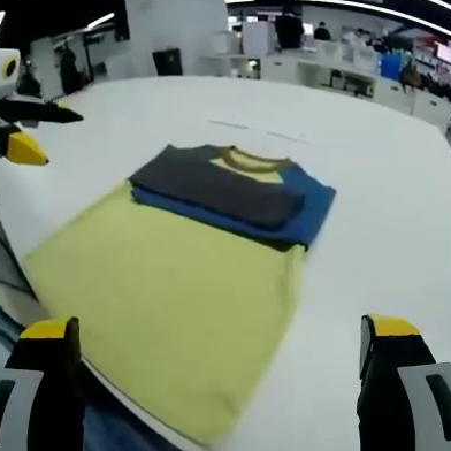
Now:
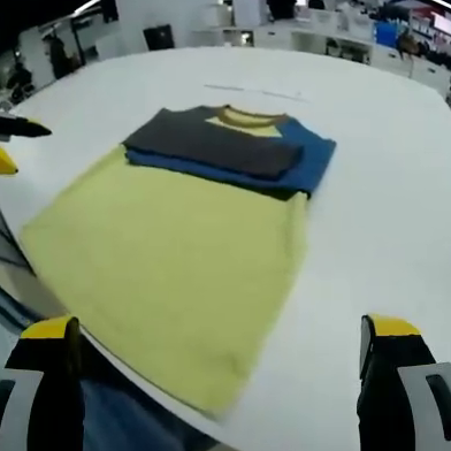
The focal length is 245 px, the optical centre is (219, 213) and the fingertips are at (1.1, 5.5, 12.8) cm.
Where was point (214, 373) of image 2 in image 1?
[209, 409]
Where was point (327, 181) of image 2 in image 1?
[325, 231]
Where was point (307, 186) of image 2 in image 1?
[305, 238]
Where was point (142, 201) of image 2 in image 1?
[145, 243]
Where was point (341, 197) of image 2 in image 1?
[337, 248]
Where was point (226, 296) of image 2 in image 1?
[223, 341]
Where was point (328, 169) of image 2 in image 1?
[327, 219]
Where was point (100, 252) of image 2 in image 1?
[103, 289]
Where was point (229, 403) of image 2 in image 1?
[223, 437]
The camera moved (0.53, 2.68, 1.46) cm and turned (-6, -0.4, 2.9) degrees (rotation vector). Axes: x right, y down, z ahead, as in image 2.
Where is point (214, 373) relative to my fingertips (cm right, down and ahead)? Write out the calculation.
Same point in image 1: (209, 409)
Lens distortion: too large to triangulate
Depth: about 16.3 cm
Right of the camera: about -0.4 cm
Down from the camera: about 12.6 cm
Offset = (right, down, depth) - fingertips = (-0.4, 12.6, 16.3) - (1.1, 5.5, 12.8) = (-1.5, 7.1, 3.5) cm
Would the fingertips close on that exact spot? no
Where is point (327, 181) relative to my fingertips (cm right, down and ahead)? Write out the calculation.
Same point in image 1: (325, 231)
Lens distortion: too large to triangulate
Depth: about 29.6 cm
Right of the camera: about 14.1 cm
Down from the camera: about -4.3 cm
Offset = (right, down, depth) - fingertips = (14.1, -4.3, 29.6) - (1.1, 5.5, 12.8) = (13.0, -9.8, 16.8) cm
Would the fingertips close on that exact spot? no
